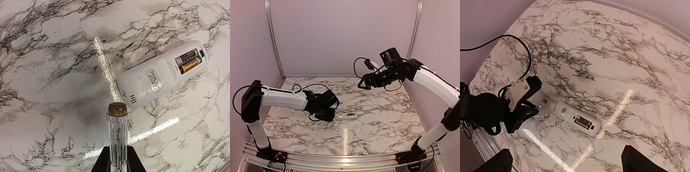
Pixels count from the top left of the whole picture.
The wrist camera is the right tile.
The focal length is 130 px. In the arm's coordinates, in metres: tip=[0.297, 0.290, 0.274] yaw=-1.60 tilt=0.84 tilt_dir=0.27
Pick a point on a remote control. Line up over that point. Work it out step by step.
Remote control: pixel (577, 119)
Going straight down, the gripper lands at: (596, 139)
Offset right in the picture ≈ -0.047 m
Offset up in the picture ≈ 0.058 m
Picture right, in the arm's axes = (cos(yaw), sin(yaw)) = (cos(-1.60), sin(-1.60)) = (-0.029, -1.000)
Picture up, in the arm's axes = (-sin(yaw), cos(yaw)) = (1.000, -0.029)
Move = offset right × picture right + offset up × picture up = -0.047 × (-0.029, -1.000) + 0.058 × (1.000, -0.029) = (0.059, 0.045) m
New position = tip + move = (0.297, 0.290) + (0.059, 0.045) = (0.356, 0.335) m
Distance to move = √(0.059² + 0.045²) = 0.074 m
Already lined up (within 0.02 m)? 0.074 ≥ 0.02, so no
